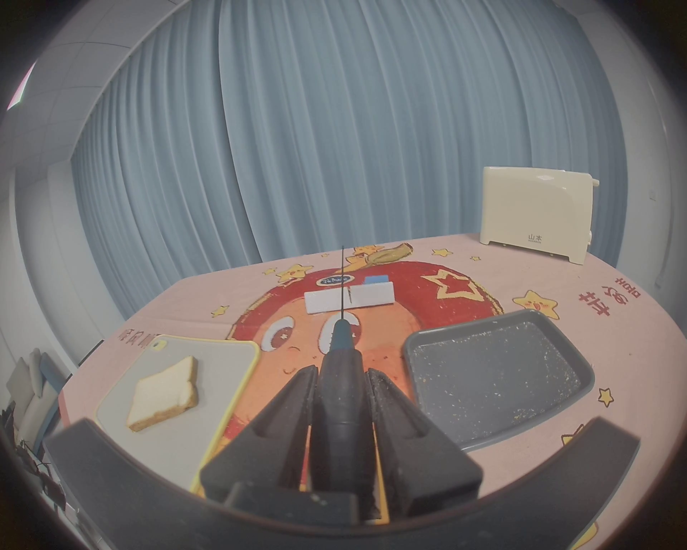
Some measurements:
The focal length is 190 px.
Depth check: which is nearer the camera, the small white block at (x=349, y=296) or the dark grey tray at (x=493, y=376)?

Closer: the dark grey tray

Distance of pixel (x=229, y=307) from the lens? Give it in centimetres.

30 cm from the camera.

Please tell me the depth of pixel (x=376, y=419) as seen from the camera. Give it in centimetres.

Somewhere near 6 cm.

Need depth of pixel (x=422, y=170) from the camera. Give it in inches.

It's about 30 in away.

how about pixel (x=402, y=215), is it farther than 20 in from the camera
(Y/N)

Y

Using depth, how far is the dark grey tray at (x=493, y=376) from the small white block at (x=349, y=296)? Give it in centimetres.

Roughly 17 cm.

